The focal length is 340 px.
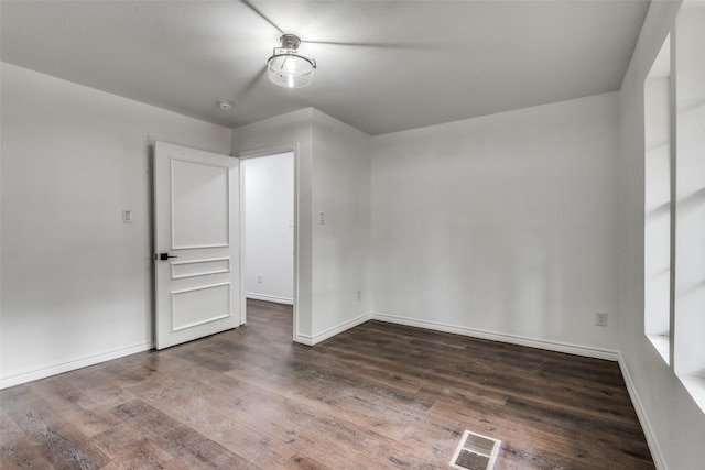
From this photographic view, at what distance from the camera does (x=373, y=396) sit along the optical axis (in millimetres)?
2404

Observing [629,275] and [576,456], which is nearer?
[576,456]

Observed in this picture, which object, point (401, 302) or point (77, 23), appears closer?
point (77, 23)

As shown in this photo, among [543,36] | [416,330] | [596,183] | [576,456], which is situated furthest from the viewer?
[416,330]

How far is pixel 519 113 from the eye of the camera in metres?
3.44

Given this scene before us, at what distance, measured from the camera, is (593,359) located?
3057 mm

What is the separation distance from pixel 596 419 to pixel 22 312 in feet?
13.3

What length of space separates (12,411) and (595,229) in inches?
182

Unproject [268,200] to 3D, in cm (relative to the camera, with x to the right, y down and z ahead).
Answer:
(-140, -57, 566)

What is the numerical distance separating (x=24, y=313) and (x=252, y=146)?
2472mm

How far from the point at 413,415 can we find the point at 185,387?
1661 millimetres

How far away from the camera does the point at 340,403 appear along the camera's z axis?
2.32 meters

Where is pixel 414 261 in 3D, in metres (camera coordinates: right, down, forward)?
(0.75, 0.32, 4.11)

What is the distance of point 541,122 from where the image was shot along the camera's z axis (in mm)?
3332

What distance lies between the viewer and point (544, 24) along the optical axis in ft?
6.68

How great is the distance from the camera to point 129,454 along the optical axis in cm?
179

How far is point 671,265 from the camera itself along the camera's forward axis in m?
1.43

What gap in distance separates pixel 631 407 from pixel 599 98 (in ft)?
8.25

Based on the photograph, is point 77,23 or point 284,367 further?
point 284,367

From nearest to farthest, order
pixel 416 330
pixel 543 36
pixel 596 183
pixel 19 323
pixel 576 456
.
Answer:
1. pixel 576 456
2. pixel 543 36
3. pixel 19 323
4. pixel 596 183
5. pixel 416 330

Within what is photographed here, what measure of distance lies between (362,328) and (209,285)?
1.81 meters

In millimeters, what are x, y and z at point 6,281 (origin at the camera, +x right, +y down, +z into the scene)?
(-2549, 340, 2514)

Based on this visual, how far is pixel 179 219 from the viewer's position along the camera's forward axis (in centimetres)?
349
